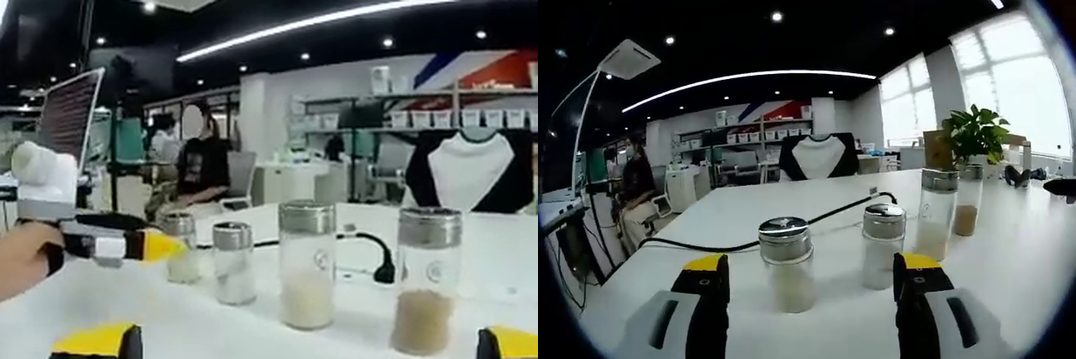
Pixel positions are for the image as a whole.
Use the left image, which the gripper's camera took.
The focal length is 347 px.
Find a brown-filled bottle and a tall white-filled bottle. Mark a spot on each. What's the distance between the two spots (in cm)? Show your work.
Brown-filled bottle: at (425, 279), depth: about 25.7 cm
Tall white-filled bottle: at (307, 262), depth: about 30.7 cm
Gap in the image plane: about 9.4 cm
Depth gap = 30.7 - 25.7 = 5.0 cm
Total distance = sqrt(gap in the image plane^2 + depth gap^2) = sqrt(9.4^2 + 5.0^2) = 10.6 cm
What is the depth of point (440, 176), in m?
1.104
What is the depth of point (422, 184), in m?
1.144
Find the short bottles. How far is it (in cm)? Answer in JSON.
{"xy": [231, 262], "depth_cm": 35.9}
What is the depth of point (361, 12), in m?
3.759
